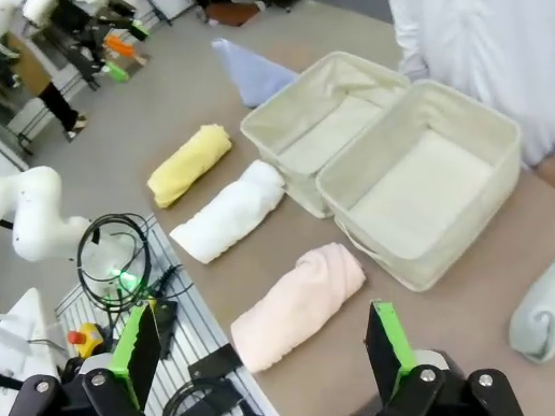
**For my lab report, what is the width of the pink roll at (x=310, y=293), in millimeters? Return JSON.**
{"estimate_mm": 100}

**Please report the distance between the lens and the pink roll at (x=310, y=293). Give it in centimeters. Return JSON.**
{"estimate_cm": 57.4}

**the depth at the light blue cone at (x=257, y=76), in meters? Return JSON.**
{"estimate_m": 0.908}

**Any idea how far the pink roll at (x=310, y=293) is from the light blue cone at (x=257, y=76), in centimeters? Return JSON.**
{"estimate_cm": 55.6}

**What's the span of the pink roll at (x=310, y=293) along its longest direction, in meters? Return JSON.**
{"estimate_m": 0.236}

